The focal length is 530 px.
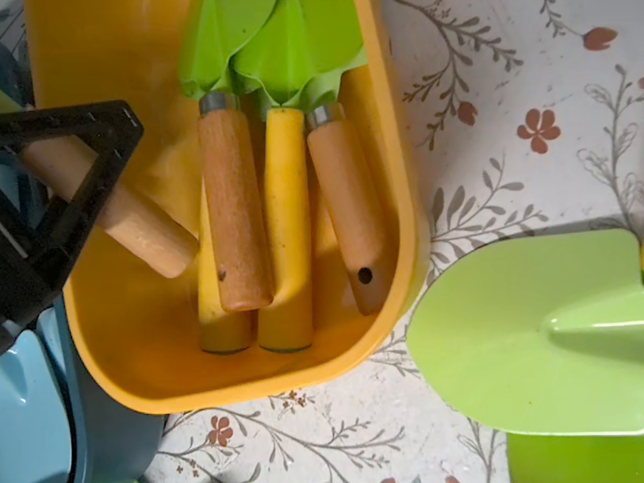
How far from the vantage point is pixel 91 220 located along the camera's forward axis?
212 mm

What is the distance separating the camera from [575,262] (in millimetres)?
201

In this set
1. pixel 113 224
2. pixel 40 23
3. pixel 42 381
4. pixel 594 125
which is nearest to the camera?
pixel 594 125

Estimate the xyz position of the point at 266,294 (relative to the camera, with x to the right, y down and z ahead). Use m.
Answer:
(-0.023, 0.022, 0.232)

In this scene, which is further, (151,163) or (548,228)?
(151,163)

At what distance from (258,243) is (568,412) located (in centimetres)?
14.1

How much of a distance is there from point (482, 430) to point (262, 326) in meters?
0.106

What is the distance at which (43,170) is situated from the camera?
214mm

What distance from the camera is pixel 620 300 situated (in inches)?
7.44

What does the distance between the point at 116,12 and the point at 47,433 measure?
0.692 ft

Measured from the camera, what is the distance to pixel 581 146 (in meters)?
0.212

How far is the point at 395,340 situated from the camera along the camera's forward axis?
0.796ft

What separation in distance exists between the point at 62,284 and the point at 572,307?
0.189 metres

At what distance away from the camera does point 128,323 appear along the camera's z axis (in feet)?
0.845

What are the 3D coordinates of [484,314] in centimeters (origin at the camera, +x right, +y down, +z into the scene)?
(6.8, 2.8, 21.5)

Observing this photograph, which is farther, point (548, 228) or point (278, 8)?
point (278, 8)

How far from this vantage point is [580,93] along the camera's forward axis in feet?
0.698

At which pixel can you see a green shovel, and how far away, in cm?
[136,229], 23.4 cm
